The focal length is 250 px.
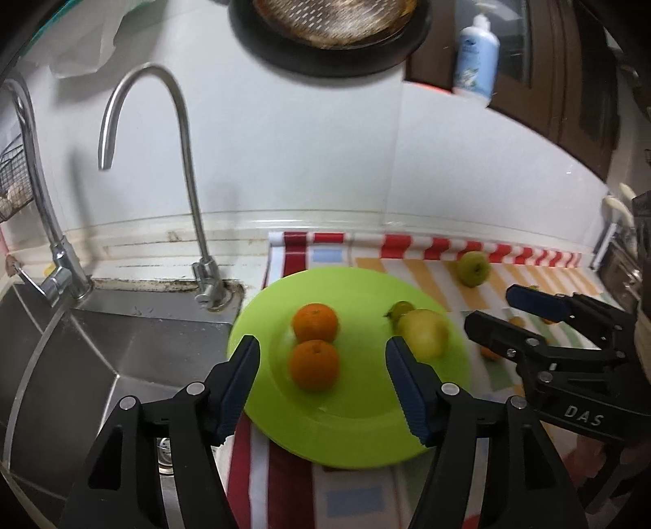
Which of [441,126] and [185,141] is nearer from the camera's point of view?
[185,141]

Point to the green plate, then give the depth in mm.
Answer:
(366,407), 177 mm

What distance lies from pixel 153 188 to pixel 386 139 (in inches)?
12.71

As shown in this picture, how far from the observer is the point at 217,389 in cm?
7.6

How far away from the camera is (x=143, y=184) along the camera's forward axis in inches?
10.78

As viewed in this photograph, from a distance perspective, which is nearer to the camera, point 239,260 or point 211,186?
point 211,186

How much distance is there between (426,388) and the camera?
0.254 ft

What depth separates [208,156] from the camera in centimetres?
26.6

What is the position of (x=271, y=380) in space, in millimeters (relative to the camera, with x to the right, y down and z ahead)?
(-41, 82, 182)

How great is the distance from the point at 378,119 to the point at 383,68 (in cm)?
6.8

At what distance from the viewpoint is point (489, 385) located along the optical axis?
7.55 inches

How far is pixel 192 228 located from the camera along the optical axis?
1.041 ft

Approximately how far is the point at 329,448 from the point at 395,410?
64 millimetres

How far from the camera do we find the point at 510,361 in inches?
8.34

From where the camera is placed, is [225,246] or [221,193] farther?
[225,246]

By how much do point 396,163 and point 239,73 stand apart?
226 mm

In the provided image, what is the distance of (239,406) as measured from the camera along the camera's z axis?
0.082 m

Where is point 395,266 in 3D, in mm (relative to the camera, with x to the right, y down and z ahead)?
(102, -15, 340)
